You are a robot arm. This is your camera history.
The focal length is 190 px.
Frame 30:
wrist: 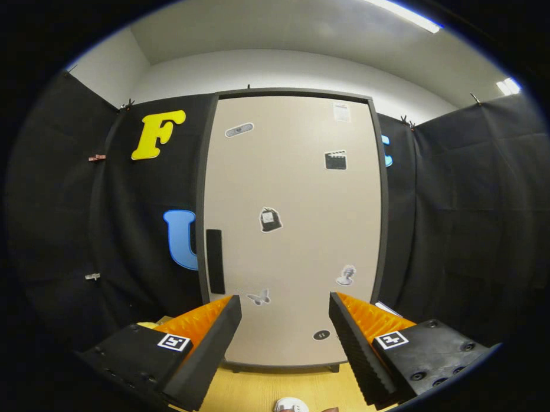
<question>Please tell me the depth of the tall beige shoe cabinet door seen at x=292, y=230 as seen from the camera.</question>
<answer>14.3 inches.</answer>
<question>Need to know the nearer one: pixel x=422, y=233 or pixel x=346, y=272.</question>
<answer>Pixel x=346, y=272.</answer>
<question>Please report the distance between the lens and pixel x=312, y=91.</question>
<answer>15.0 inches.</answer>
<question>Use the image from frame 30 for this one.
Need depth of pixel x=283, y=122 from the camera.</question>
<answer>15.0 inches.</answer>
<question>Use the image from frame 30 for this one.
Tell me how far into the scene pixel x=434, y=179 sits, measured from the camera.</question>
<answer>32.7 inches.</answer>
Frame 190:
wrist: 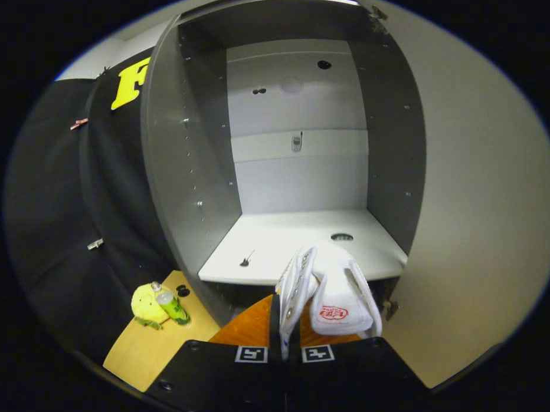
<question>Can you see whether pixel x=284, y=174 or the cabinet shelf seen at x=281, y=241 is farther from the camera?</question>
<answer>Pixel x=284, y=174.</answer>
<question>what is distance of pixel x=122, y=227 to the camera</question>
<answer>24.9 inches.</answer>
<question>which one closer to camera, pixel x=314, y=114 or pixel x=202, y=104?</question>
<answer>Pixel x=202, y=104.</answer>
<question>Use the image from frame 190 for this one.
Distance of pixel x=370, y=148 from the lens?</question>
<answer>16.2 inches.</answer>
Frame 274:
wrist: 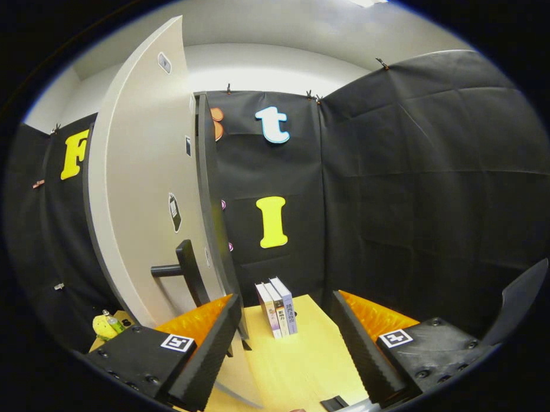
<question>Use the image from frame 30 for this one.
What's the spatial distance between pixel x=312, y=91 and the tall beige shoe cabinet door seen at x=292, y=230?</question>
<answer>14.8 inches.</answer>
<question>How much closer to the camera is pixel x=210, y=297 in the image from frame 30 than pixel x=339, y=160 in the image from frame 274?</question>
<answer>27.3 inches.</answer>
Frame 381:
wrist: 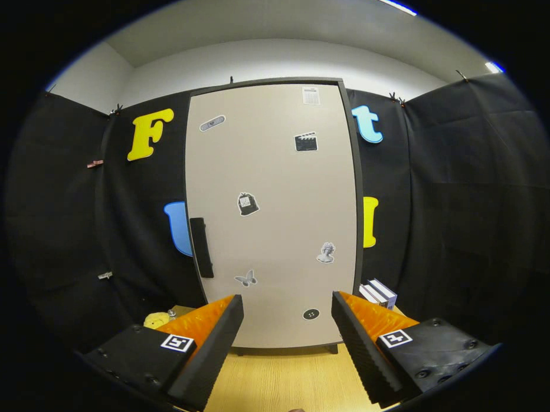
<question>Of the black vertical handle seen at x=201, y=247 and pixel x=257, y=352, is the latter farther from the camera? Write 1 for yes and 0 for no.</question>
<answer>1</answer>
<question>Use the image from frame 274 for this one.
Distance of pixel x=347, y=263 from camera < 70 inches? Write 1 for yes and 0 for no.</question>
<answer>1</answer>
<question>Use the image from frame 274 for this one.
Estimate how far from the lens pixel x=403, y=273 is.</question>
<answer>27.7 inches.</answer>
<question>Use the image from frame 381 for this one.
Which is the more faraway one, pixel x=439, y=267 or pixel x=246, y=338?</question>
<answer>Pixel x=439, y=267.</answer>
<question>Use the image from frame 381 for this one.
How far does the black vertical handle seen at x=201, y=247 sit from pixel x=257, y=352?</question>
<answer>18.7 inches.</answer>
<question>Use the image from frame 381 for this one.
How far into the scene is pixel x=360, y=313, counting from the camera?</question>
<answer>4.0 inches.</answer>
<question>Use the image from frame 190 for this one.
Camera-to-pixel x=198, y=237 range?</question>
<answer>11.6 inches.</answer>
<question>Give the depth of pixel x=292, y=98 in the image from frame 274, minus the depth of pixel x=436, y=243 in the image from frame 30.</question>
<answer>10.7 inches.</answer>
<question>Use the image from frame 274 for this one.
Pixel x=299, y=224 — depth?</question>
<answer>43.1 inches.</answer>
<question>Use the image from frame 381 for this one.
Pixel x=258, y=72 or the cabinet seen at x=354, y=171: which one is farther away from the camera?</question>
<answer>Pixel x=258, y=72.</answer>
